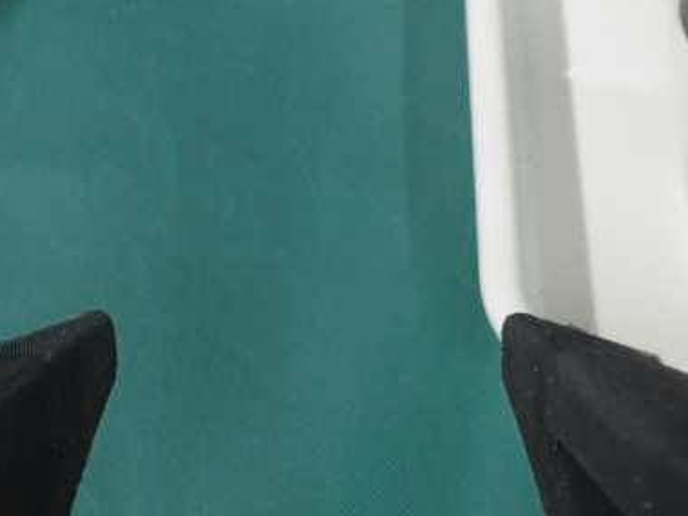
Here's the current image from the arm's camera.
How much distance separates the camera from the spot at pixel (129, 370)? I need it in mm.

318

How much distance separates the camera from the spot at pixel (580, 248)? I need it in mm.

348

How much distance separates the camera from the spot at pixel (563, 448)? I need it in mm.

131

How much distance separates the camera from the spot at pixel (346, 455)? I need it in mm.

312

How much distance separates the camera from the spot at pixel (368, 98)? I need it in mm.

368

How much distance separates the camera from the spot at pixel (679, 448)? I need it in mm.

98

what depth is the spot at pixel (654, 399) at
I need it in mm.

111

If I drew a straight line from the spot at pixel (129, 370) to the spot at pixel (580, 248), how long would it be? I need it in mm.

136

